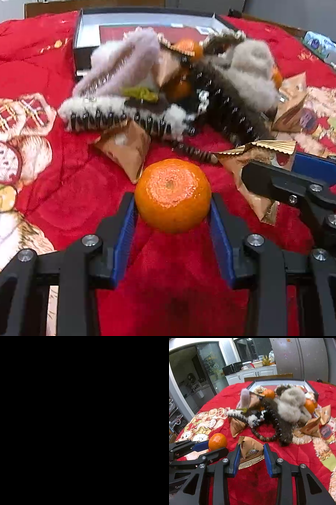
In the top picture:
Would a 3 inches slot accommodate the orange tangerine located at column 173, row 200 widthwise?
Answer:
yep
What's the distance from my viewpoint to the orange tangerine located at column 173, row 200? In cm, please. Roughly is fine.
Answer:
approximately 10 centimeters
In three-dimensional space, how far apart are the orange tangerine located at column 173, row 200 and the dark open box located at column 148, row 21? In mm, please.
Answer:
approximately 445 millimeters
